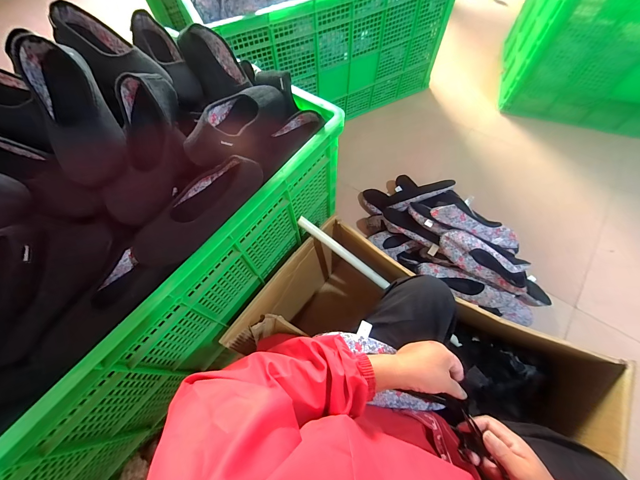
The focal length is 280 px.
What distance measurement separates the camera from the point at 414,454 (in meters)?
0.341

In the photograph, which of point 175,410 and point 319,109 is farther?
point 319,109

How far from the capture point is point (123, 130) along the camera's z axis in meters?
0.459

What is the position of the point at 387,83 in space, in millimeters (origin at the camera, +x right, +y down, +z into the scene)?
(315, -728, 1295)

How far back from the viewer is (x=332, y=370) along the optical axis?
1.220 feet

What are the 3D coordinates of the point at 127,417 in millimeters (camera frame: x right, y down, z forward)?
(-403, 371, 582)

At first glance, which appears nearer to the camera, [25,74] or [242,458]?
[242,458]

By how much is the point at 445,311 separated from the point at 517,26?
5.809 feet

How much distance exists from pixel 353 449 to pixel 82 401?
0.463 metres

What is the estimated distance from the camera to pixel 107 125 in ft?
1.462

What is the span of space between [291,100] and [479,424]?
709 mm

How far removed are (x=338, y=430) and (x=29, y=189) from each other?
1.758 feet

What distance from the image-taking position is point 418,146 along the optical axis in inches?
51.95

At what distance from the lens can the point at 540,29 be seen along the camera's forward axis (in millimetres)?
1131

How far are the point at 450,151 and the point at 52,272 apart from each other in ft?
4.885

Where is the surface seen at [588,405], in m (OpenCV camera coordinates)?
(0.602, 0.370, 0.624)

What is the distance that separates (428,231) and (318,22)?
0.785 m

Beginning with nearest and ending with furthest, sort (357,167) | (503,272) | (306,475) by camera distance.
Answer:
(306,475), (503,272), (357,167)

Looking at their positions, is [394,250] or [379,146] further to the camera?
[379,146]

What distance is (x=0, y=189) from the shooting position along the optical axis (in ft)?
1.308

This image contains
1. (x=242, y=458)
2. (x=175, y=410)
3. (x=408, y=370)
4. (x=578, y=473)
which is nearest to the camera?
(x=242, y=458)

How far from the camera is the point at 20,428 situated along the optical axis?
369 millimetres

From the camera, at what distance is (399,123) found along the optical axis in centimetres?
137.5
